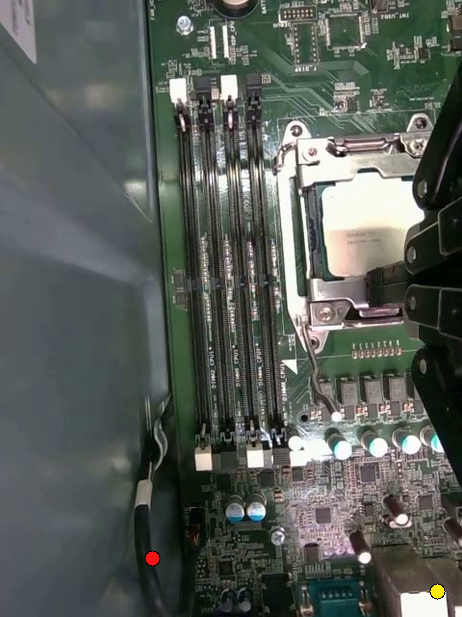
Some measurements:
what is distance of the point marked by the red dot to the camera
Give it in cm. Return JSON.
{"result_cm": 10.9}
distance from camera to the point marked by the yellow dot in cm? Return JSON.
{"result_cm": 13.6}
